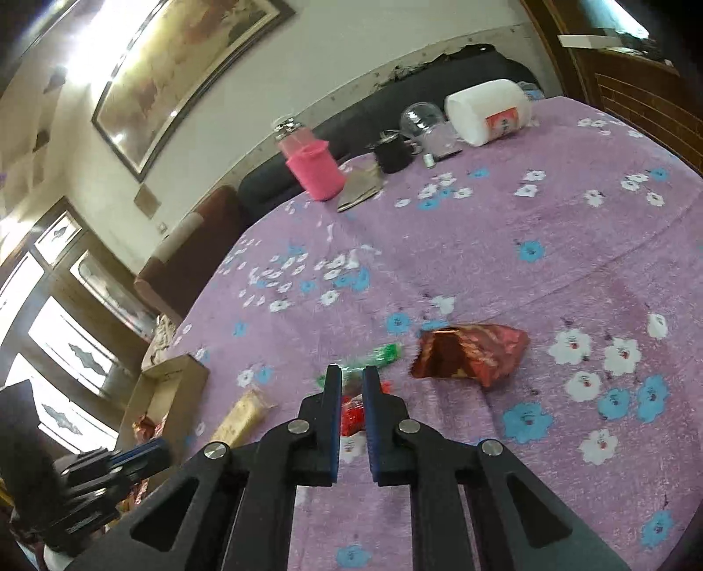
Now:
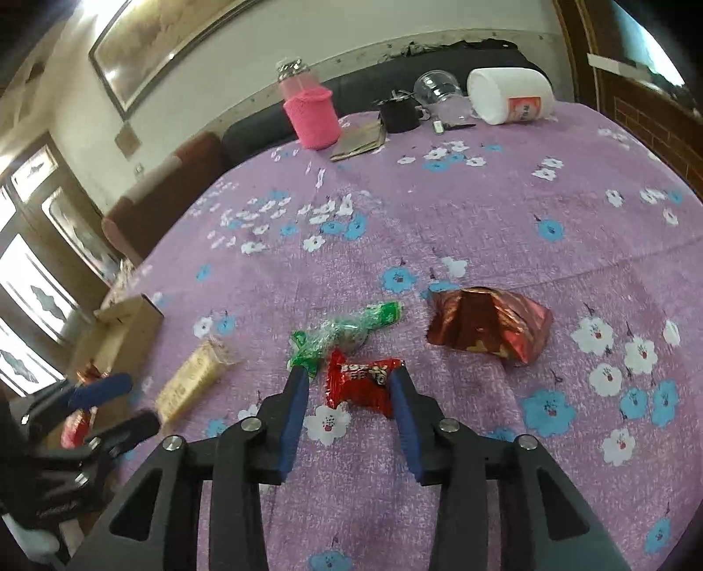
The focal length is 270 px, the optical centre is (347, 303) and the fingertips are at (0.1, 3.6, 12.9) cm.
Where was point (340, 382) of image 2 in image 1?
[352, 413]
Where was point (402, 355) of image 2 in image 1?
[402, 386]
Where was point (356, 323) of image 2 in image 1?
[363, 365]
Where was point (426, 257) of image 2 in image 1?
[418, 301]
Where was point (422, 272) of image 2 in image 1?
[416, 314]
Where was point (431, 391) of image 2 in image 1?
[425, 413]
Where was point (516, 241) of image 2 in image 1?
[499, 270]
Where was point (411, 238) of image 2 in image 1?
[407, 284]
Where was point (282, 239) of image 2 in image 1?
[304, 295]
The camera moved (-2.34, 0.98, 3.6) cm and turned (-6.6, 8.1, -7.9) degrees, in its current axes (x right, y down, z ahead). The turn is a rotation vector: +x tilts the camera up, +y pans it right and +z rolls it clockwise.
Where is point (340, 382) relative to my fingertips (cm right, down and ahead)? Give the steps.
In image 1: (352, 413)
Lens distortion: small
Corrected for the turn = (352, 413) rotated by (6.6, -8.1, 7.9) degrees = (302, 376)
Parallax in x = 302 - 340 = -38 px
Pixels from centre = 302 - 347 = -45 px
Depth = (focal length · move right - pixels from centre · move ahead) / parallax = (270 · (-2.34) - (-45) · 3.6) / (-38) = (-631.8 - (-162)) / (-38) = -469.8 / (-38) = 12.4 cm
Right of the camera ≈ -0.3 cm
Down from the camera ≈ 3.8 cm
Offset = (right, down, depth) - fingertips = (-0.3, 3.8, 12.4) - (0.1, 3.6, 12.9) = (-0.4, 0.2, -0.5) cm
Would the fingertips close on that exact spot? yes
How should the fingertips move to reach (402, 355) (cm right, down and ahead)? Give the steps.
In image 1: (402, 386)
Lens distortion: small
Corrected for the turn = (402, 386) rotated by (6.6, -8.1, 7.9) degrees = (353, 356)
Parallax in x = 353 - 402 = -49 px
Pixels from centre = 353 - 347 = 6 px
Depth = (focal length · move right - pixels from centre · move ahead) / parallax = (270 · (-2.34) - 6 · 3.6) / (-49) = (-631.8 - 21.6) / (-49) = -653.4 / (-49) = 13.3 cm
Right of the camera = (x - centre x) · depth / focal length = (402 - 347) · 13.3 / 270 = 2.7 cm
Down from the camera = (y - centre y) · depth / focal length = (355 - 303) · 13.3 / 270 = 2.6 cm
Offset = (right, down, depth) - fingertips = (2.7, 2.6, 13.3) - (0.1, 3.6, 12.9) = (2.6, -1.0, 0.4) cm
Would the fingertips close on that exact spot? maybe
